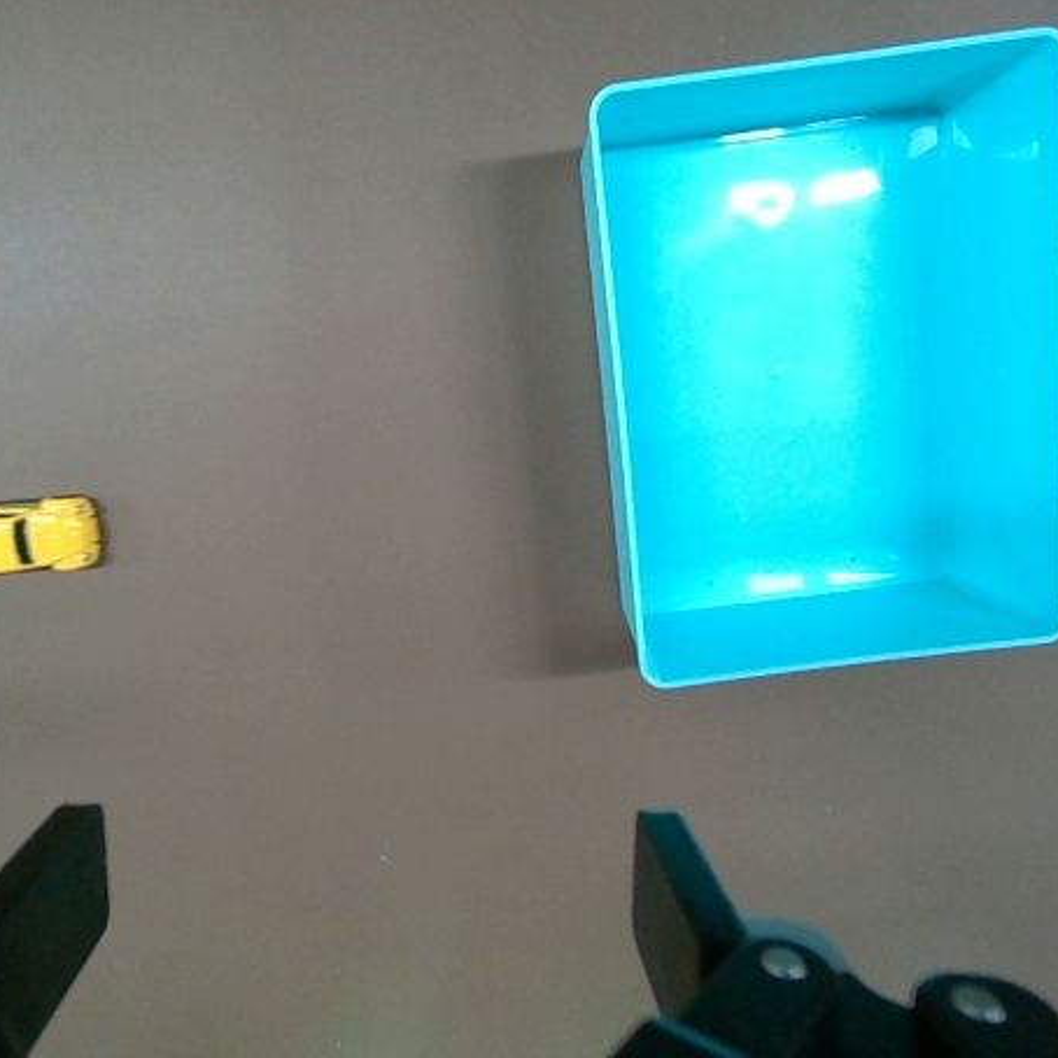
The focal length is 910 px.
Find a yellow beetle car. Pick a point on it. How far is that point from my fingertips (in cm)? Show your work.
Where the fingertips would meet: at (379, 830), depth ≈ 16.4 cm
Yellow beetle car: at (17, 534), depth ≈ 56.7 cm
Forward = object depth - fingertip depth = 56.7 - 16.4 = 40.3 cm
Right of the fingertips ≈ -25.6 cm
Down from the fingertips ≈ -3.9 cm
Distance = sqrt(forward^2 + right^2 + down^2) = sqrt(40.3^2 + (-25.6)^2 + (-3.9)^2) = 47.9 cm
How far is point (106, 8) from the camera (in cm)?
54.2
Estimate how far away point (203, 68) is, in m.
0.547
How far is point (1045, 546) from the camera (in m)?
0.503
